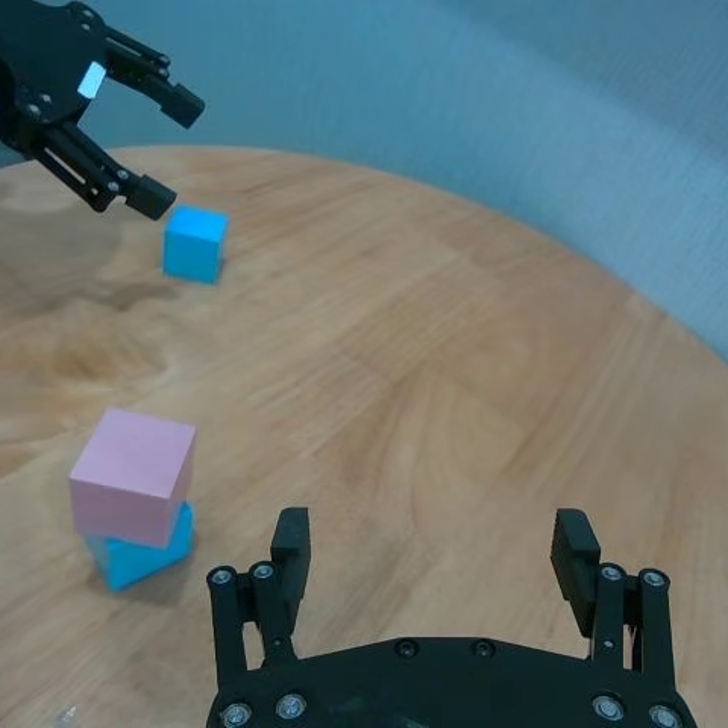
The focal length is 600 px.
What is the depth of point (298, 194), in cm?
46.5
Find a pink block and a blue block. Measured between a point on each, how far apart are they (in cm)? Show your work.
Pink block: at (131, 473), depth: about 18.3 cm
Blue block: at (196, 231), depth: about 33.8 cm
Difference across the image: about 11.4 cm
Depth difference = 33.8 - 18.3 = 15.5 cm
Distance = sqrt(difference across the image^2 + depth difference^2) = sqrt(11.4^2 + 15.5^2) = 19.2 cm
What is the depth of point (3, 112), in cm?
25.9
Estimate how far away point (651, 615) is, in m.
0.129
